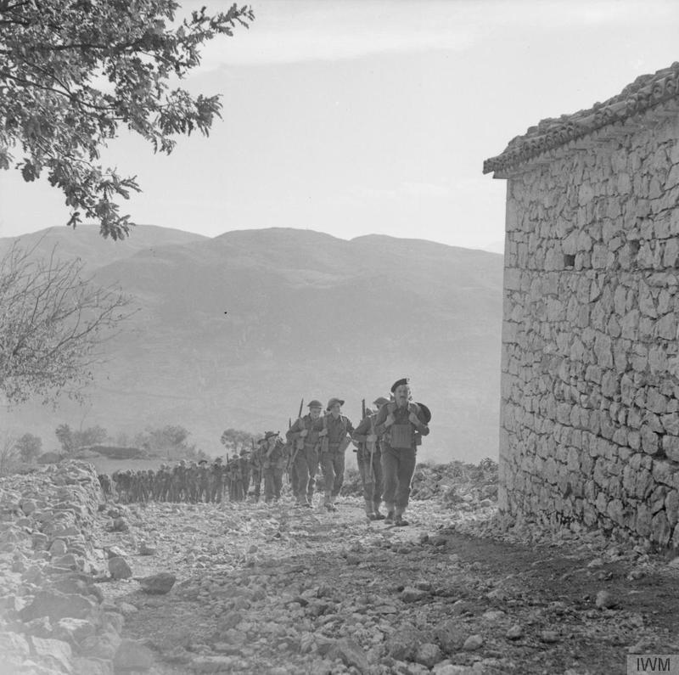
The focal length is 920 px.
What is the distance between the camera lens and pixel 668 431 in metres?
6.69

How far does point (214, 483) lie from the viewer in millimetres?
21047

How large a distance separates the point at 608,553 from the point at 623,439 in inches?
35.8

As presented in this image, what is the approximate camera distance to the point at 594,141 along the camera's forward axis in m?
7.72

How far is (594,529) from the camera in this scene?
7.81m

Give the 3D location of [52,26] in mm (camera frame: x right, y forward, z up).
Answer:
(-2232, 7117, 2413)

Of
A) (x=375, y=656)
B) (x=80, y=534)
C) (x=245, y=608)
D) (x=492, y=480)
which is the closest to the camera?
(x=375, y=656)

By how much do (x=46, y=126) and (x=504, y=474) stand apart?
5912 millimetres

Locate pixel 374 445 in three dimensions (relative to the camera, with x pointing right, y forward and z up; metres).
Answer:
(0.49, 12.77, -1.50)

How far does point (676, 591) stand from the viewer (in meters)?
5.84

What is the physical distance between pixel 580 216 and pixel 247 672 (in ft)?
16.8

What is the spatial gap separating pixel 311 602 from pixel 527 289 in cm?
449

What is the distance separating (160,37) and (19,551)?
4.44 m

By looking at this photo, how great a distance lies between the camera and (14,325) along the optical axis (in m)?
14.4

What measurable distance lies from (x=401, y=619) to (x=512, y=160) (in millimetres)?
5157

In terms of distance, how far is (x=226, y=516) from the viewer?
13.0 meters

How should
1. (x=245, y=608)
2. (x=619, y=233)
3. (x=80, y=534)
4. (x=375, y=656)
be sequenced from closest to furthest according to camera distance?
(x=375, y=656) < (x=245, y=608) < (x=619, y=233) < (x=80, y=534)

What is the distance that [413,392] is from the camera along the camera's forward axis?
60.6 m

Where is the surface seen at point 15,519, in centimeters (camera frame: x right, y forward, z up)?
(-330, 933, -185)

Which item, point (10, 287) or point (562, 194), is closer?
point (562, 194)

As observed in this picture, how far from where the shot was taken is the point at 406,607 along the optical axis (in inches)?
239

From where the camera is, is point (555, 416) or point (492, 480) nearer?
point (555, 416)

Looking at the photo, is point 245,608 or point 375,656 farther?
point 245,608
